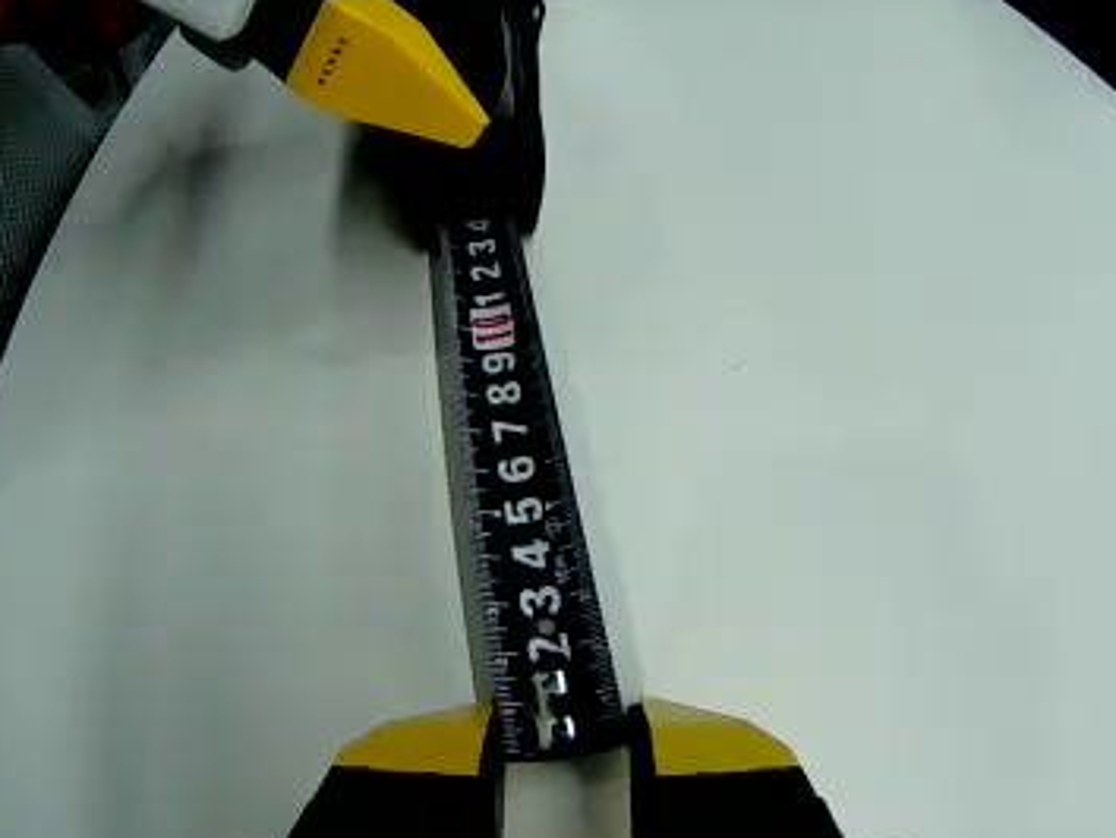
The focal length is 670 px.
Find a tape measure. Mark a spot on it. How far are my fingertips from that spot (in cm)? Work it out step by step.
Where the fingertips would meet: at (563, 696), depth ≈ 12.5 cm
Tape measure: at (531, 587), depth ≈ 12.7 cm
Ahead = object depth - fingertip depth = 12.7 - 12.5 = 0.2 cm
Right of the fingertips ≈ -0.6 cm
Down from the fingertips ≈ -2.3 cm
Straight-line distance = √(ahead² + right² + down²) = √(0.2² + (-0.6)² + (-2.3)²) = 2.4 cm
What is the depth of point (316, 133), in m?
0.240
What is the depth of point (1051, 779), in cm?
10.4
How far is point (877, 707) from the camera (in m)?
0.121
